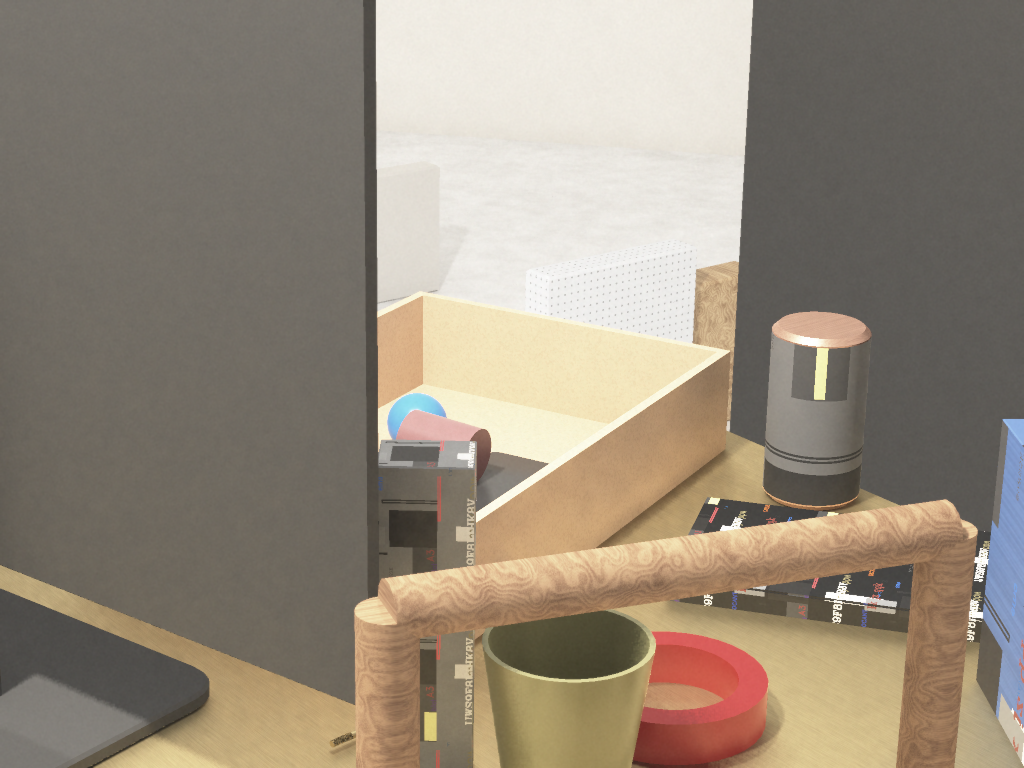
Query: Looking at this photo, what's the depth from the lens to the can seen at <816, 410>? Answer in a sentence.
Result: Its depth is about 1.42 m.
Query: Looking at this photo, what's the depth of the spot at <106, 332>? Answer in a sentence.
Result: Its depth is about 1.03 m.
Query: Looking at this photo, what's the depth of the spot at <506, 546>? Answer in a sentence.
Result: Its depth is about 1.27 m.
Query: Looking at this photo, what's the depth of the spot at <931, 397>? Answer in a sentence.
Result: Its depth is about 1.90 m.
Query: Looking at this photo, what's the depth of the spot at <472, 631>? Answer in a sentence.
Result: Its depth is about 1.06 m.
